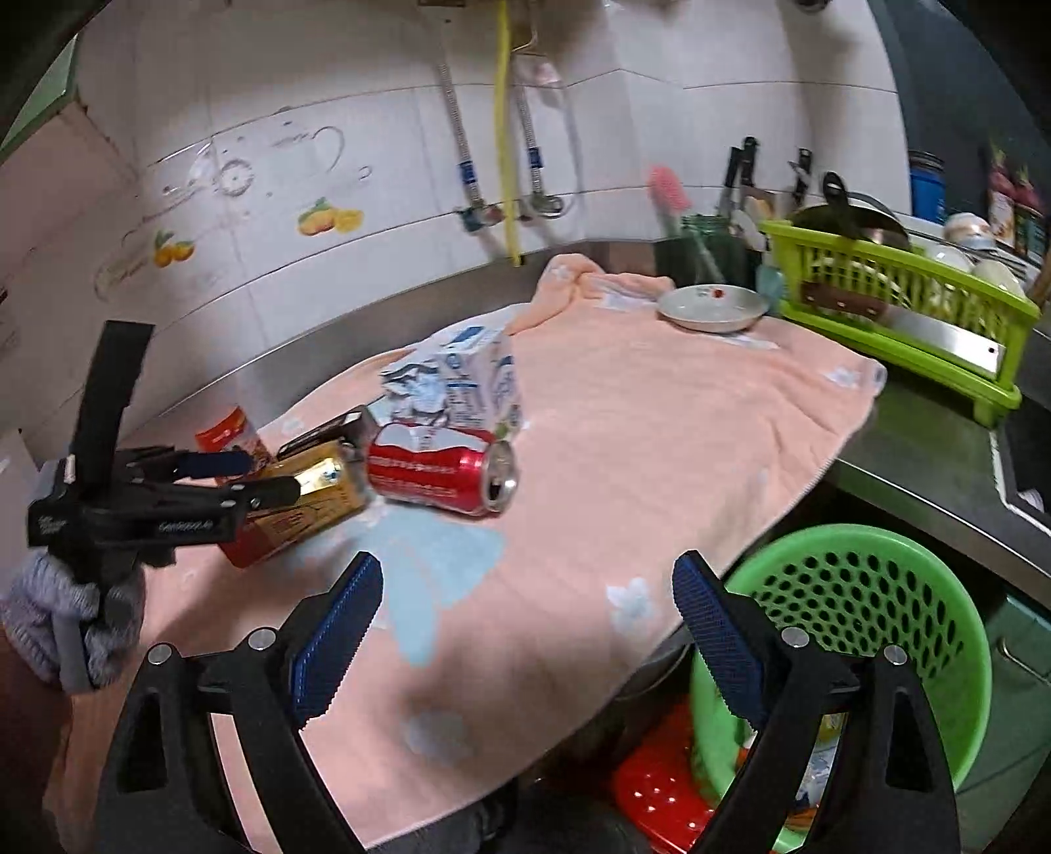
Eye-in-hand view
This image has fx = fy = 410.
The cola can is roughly 2.3 inches across.
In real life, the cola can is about 4.8 inches long.
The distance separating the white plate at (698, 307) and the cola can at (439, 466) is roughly 20.5 inches.
